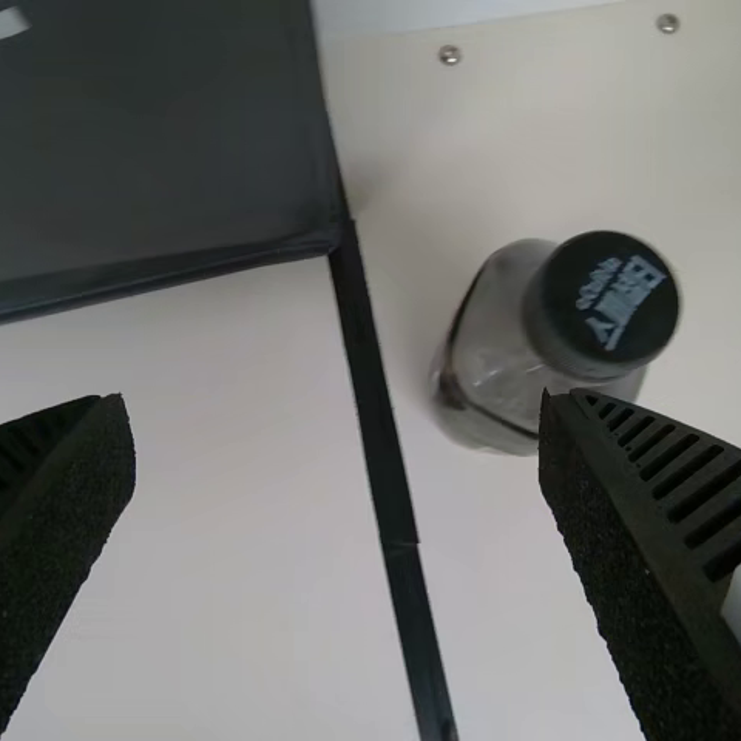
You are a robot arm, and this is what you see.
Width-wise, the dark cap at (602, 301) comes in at 1.6in.
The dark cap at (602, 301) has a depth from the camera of 6.3in.
